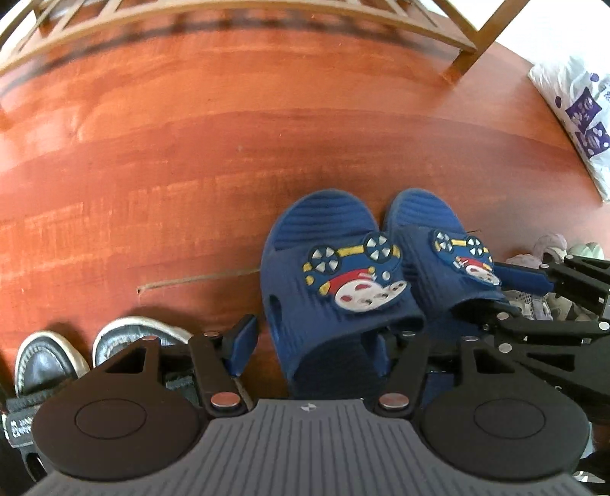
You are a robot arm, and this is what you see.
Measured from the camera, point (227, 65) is 217 mm away.
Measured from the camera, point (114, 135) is 174 mm away.
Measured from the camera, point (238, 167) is 195 mm away.
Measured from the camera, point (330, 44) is 260 mm away.
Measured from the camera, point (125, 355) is 80 mm away.
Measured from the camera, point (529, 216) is 290 mm away.
